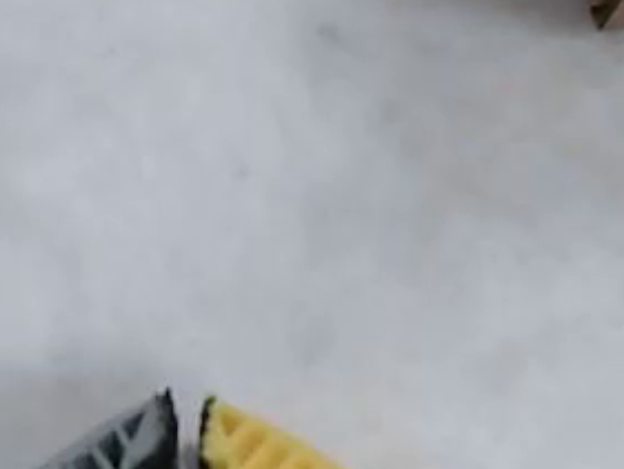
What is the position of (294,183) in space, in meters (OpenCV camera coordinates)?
(-0.003, -0.008, 0.158)

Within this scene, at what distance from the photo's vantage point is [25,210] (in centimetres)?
16.1

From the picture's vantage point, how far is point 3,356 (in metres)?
0.16

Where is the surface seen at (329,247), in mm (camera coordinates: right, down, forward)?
(3, 2, 156)

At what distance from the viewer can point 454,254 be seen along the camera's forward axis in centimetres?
15.4

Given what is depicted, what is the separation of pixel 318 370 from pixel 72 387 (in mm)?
39

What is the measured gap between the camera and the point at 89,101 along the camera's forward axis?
164 millimetres

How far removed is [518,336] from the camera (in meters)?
0.15

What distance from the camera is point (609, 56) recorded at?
158 mm

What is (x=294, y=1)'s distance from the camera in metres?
0.16

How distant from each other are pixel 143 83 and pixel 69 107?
0.01 m

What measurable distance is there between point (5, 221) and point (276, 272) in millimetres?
46

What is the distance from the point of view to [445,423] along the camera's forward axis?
0.493ft

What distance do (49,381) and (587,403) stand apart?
0.268 feet

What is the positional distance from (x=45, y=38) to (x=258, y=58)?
37 mm

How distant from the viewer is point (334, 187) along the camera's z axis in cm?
15.8

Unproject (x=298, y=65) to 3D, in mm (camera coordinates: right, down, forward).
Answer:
(-2, -27, 161)
